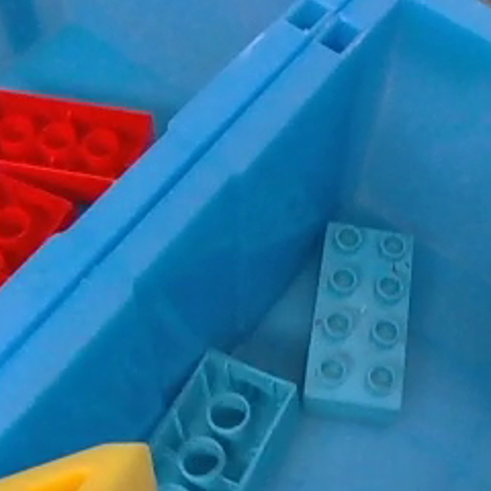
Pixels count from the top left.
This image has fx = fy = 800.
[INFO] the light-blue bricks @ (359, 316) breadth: 0.032 metres
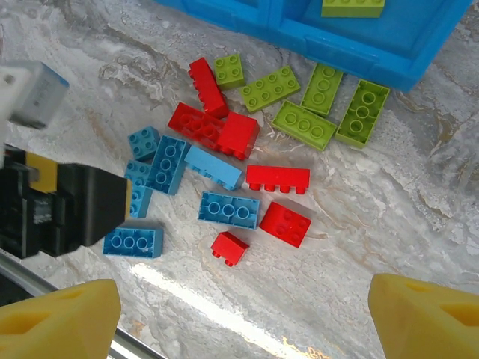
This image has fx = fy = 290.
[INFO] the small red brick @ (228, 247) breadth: 0.033 metres
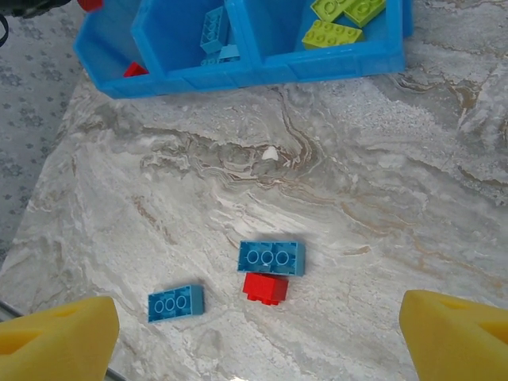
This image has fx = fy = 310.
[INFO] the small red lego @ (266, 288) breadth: 0.026 metres
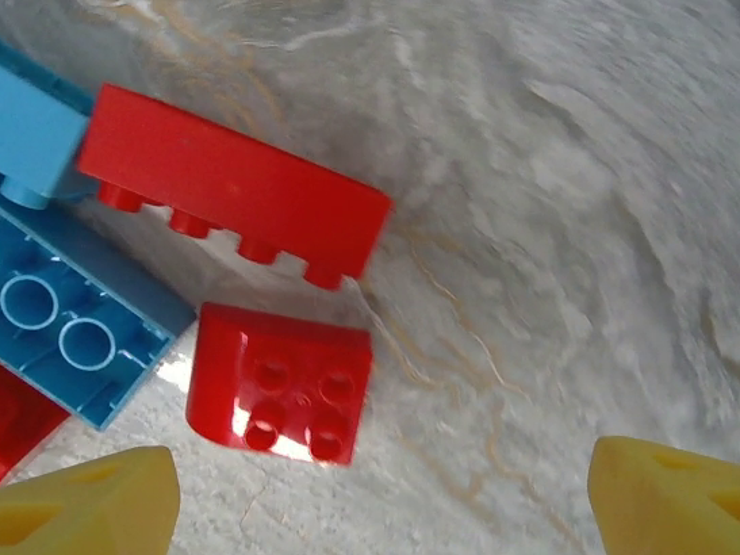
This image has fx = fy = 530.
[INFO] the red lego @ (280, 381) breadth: 0.045 metres
